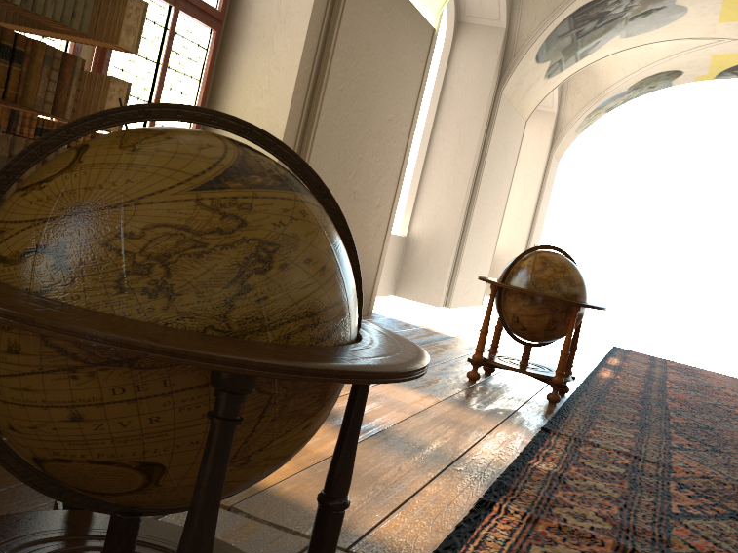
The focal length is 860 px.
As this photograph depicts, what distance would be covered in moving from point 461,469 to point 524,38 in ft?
40.4

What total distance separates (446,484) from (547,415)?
2.99 m

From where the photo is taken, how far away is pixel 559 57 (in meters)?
17.5

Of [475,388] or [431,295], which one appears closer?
[475,388]

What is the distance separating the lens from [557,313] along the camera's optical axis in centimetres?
804

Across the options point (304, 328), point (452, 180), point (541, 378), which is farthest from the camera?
point (452, 180)

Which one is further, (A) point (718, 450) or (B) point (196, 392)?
(A) point (718, 450)

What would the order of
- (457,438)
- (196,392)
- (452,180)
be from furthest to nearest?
(452,180) → (457,438) → (196,392)

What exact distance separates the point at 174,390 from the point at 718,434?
7.66 m

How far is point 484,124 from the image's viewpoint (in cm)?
1587

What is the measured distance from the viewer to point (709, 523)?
492 cm

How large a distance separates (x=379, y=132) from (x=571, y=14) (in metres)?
6.88

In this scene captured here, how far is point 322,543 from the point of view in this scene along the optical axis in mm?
2365

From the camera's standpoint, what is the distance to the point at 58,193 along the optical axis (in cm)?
178

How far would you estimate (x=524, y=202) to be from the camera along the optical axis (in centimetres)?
2335

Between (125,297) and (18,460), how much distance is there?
0.62 meters

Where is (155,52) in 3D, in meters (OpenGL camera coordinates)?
(-1.89, 1.99, -7.71)

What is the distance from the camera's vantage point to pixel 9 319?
1500 mm

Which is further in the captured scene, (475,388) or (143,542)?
(475,388)

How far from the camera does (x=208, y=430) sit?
5.76ft

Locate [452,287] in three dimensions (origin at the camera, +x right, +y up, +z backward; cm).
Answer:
(159, -21, -1634)

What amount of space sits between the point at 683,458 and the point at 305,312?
5.69 metres

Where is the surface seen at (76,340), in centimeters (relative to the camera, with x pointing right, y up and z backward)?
(-50, -11, -148)
